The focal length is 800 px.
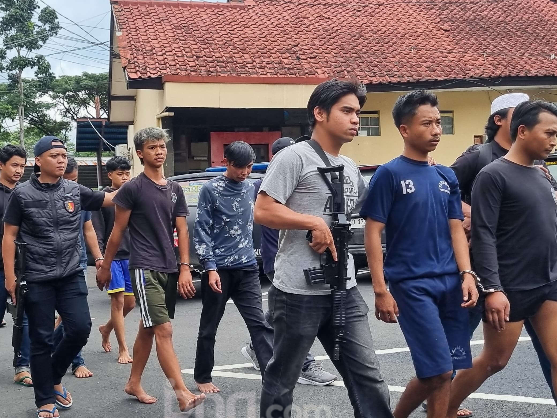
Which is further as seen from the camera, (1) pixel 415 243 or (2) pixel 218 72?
(2) pixel 218 72

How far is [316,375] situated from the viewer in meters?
5.68

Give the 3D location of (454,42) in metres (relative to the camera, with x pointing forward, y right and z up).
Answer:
(19.43, 4.18, 3.95)

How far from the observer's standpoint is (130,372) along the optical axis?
5.90 metres

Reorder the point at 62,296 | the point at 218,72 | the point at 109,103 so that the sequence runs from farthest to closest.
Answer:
the point at 109,103 → the point at 218,72 → the point at 62,296

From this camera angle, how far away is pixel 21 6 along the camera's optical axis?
39982 mm

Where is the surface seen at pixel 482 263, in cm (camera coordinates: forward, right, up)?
(373, 93, -25)

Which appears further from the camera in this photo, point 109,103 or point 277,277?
point 109,103

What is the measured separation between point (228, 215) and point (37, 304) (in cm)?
140

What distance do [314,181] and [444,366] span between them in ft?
3.24

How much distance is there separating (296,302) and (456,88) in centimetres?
1500

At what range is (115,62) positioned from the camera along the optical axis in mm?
21625

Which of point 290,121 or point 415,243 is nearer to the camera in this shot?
point 415,243

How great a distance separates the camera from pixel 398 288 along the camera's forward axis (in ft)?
12.0

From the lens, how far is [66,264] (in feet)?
16.9

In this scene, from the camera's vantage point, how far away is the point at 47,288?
5096 millimetres

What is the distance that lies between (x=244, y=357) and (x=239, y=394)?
1.19 metres

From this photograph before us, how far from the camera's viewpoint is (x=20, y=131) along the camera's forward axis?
4230 cm

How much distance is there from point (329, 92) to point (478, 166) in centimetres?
123

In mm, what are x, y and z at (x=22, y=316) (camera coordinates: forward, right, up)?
(5531, -1791, -750)

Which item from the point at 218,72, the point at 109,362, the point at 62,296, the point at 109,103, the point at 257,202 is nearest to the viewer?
the point at 257,202

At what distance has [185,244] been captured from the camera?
529 cm

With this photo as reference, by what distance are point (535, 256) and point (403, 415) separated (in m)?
0.97
